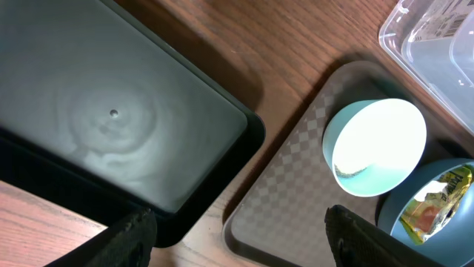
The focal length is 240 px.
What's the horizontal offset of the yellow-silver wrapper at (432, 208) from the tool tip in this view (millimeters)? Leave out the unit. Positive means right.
+263
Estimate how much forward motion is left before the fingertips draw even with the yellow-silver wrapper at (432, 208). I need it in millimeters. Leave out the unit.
176
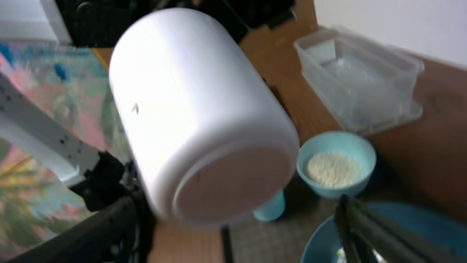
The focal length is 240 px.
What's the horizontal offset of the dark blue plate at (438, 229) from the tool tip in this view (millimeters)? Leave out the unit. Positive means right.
+236
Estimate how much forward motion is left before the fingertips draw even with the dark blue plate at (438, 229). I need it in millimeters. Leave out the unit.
127
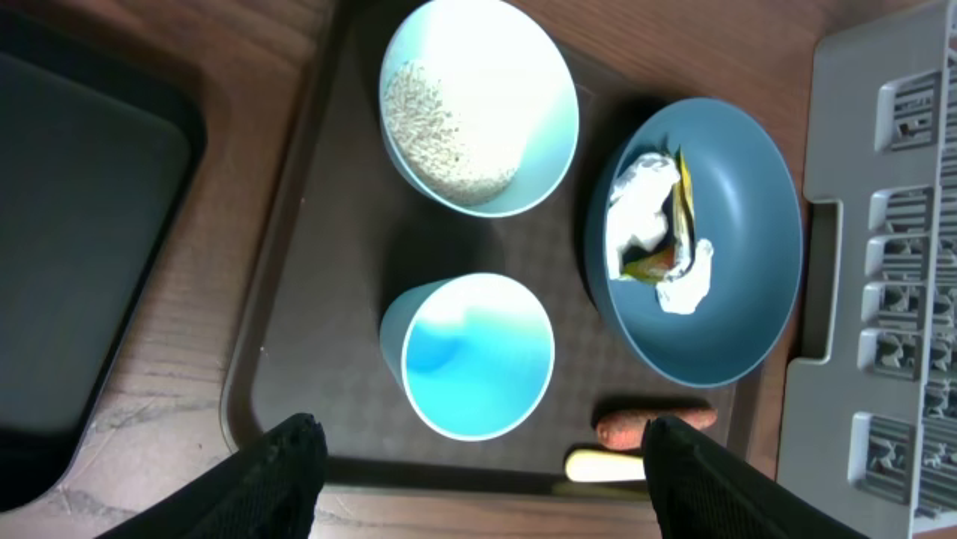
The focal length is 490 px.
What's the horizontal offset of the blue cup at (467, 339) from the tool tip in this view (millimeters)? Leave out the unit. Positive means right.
-9
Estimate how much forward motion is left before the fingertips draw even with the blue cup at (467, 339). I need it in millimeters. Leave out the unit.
180
